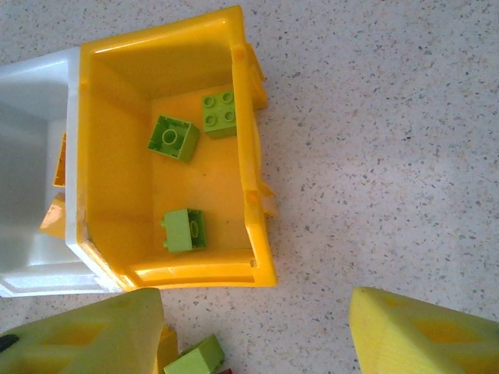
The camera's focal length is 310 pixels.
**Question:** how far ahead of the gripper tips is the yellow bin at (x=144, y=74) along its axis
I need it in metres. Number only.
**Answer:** 0.185

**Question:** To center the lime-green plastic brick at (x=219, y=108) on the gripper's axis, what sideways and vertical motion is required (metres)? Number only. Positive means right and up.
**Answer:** (-0.027, 0.023)

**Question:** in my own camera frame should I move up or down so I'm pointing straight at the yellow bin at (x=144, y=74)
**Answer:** up

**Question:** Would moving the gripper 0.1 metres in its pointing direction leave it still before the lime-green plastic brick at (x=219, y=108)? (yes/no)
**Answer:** Yes

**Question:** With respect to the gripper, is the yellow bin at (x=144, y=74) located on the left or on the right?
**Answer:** left

